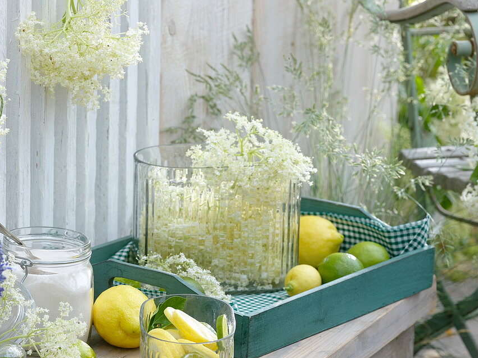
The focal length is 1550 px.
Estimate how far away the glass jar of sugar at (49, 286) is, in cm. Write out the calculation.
Edges: (81, 233), (81, 339)
Actual size ≈ 11.2 cm
Apparent size = 339 - 233 = 106 px
Distance from the camera = focal length * actual size / apparent size = 1550 * 11.2 / 106 = 163.8 cm
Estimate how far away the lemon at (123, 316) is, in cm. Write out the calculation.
Edges: (121, 284), (121, 348)
Actual size ≈ 6.9 cm
Apparent size = 348 - 284 = 64 px
Distance from the camera = focal length * actual size / apparent size = 1550 * 6.9 / 64 = 167.1 cm
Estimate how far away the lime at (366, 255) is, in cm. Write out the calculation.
Edges: (347, 252), (388, 253)
Actual size ≈ 4.9 cm
Apparent size = sqrt((388 - 347)^2 + (253 - 252)^2) = 41 px
Distance from the camera = focal length * actual size / apparent size = 1550 * 4.9 / 41 = 185.2 cm
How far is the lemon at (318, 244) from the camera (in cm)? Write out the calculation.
Edges: (315, 215), (315, 267)
Actual size ≈ 6.4 cm
Apparent size = 267 - 215 = 52 px
Distance from the camera = focal length * actual size / apparent size = 1550 * 6.4 / 52 = 190.8 cm
